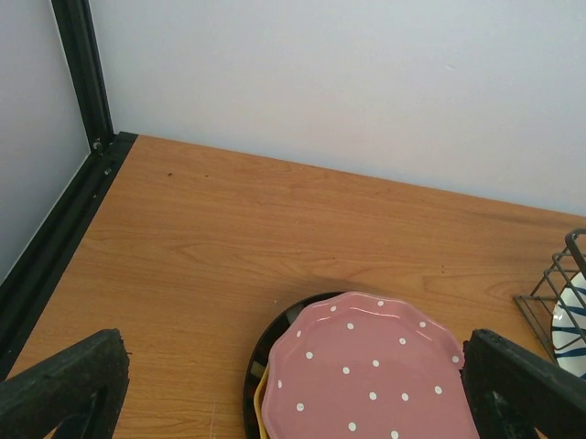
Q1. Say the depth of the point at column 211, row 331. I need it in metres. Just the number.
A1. 0.364

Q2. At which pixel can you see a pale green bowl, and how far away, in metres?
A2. no pale green bowl in this image

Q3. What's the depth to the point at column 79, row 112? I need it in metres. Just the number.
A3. 0.507

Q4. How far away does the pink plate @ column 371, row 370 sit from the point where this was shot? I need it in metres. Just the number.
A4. 0.321

